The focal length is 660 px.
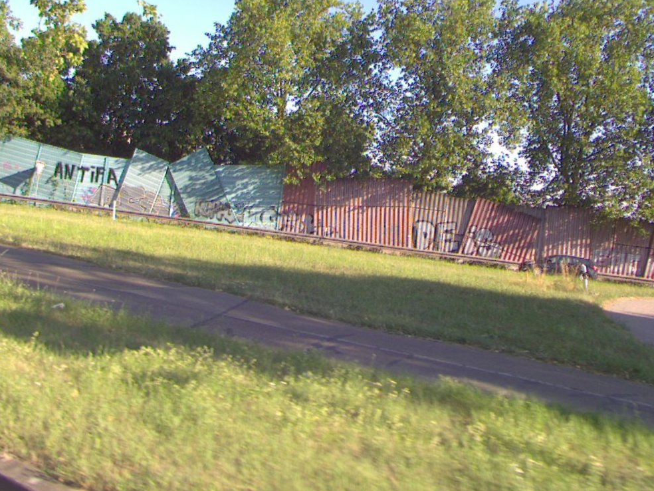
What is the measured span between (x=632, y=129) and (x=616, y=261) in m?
8.35

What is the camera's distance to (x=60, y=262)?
13574 millimetres

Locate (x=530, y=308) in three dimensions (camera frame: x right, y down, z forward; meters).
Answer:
(5.12, 1.52, 16.37)

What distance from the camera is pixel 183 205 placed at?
45.3 metres

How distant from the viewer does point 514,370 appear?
8.63 meters

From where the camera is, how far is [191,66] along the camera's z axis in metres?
44.1

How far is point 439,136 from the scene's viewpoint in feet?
141

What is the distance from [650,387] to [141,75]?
1775 inches

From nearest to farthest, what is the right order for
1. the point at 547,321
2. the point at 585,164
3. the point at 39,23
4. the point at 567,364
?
the point at 567,364 < the point at 39,23 < the point at 547,321 < the point at 585,164

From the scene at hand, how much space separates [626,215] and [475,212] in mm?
10911

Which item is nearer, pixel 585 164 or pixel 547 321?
pixel 547 321

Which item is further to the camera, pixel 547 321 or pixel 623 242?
pixel 623 242

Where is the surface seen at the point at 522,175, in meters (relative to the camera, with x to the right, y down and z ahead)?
(14.09, -4.84, 46.72)

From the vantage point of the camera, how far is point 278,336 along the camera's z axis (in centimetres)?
876

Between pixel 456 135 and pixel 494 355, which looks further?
pixel 456 135

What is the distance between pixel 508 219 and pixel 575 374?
3494cm

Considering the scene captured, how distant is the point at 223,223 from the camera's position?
44.8 metres

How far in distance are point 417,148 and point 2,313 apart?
3703 centimetres

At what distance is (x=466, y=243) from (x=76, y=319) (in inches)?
1490

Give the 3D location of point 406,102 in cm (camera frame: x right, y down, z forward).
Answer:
(512, -883, 4172)

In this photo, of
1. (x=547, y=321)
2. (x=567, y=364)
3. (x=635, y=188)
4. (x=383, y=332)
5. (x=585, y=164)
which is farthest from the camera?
(x=585, y=164)

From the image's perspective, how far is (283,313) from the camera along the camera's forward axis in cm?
1100

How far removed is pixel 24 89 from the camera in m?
48.7
